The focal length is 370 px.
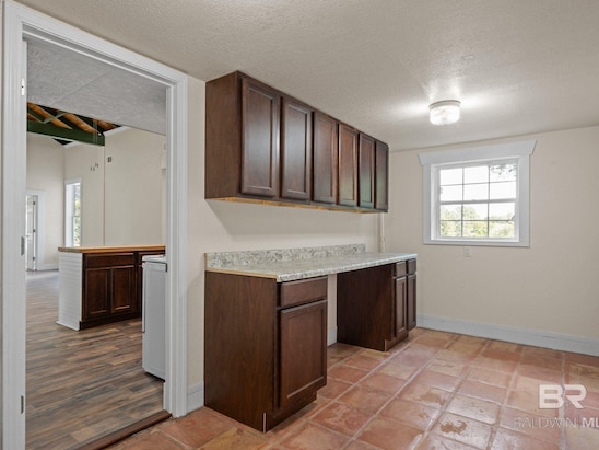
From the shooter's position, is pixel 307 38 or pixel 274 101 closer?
pixel 307 38

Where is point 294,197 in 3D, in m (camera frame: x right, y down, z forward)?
(-0.04, -0.22, 2.95)

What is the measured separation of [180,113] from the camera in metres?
2.49

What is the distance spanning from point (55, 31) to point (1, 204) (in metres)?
0.90

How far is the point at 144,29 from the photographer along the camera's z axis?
6.43ft

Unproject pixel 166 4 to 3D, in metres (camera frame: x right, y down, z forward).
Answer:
(-0.62, -1.03, 1.74)

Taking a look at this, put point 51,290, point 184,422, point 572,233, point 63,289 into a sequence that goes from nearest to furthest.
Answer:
point 184,422 → point 572,233 → point 63,289 → point 51,290

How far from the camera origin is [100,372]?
316 centimetres

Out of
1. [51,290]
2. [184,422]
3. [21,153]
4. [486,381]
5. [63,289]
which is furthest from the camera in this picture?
[51,290]

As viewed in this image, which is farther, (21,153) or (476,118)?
(476,118)

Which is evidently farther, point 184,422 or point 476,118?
point 476,118

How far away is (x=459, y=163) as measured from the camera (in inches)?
179

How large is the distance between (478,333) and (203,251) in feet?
11.1

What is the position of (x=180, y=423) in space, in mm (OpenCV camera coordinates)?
(-753, 1256, 2361)

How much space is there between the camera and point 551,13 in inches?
70.9

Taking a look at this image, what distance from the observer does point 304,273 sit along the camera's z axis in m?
2.43

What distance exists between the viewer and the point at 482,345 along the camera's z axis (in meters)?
3.97

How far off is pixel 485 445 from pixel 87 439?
2292mm

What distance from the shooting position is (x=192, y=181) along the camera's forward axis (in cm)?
256

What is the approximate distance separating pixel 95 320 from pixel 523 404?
4478 mm

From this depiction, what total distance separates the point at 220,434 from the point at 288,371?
1.77 ft

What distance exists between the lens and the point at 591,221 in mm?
3716

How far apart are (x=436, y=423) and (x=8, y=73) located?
9.94 ft
